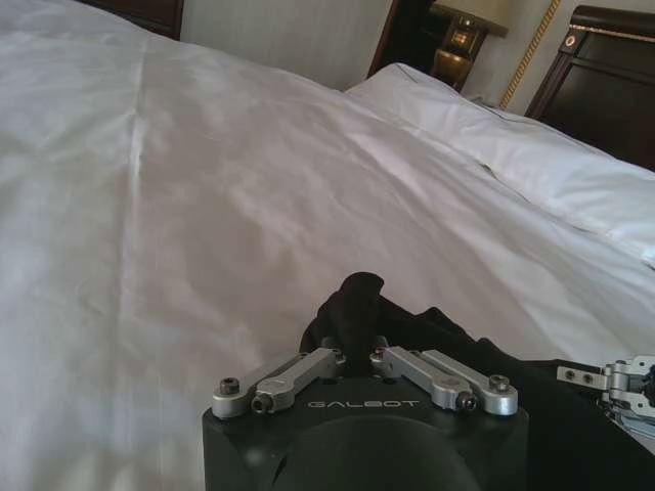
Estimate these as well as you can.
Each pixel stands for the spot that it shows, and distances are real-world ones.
distance from the spot at pixel (434, 257) to the spot at pixel (616, 30)? Round it. Answer: 73 inches
the depth at the spot at pixel (135, 392)? Round it. Answer: 7 inches
Is the spot at pixel (307, 40) more than 51 inches from where the picture was taken? Answer yes or no. Answer: yes
camera distance: the spot at pixel (625, 77) less than the spot at pixel (434, 257)? Answer yes or no. Answer: no
How far is the spot at pixel (228, 89) from where the picture was taken? Round it. Answer: 30 inches
Is it more than 40 inches from the camera to the spot at pixel (616, 30)? Answer yes or no. Answer: yes
the depth at the spot at pixel (173, 168)? Round it. Answer: 16 inches
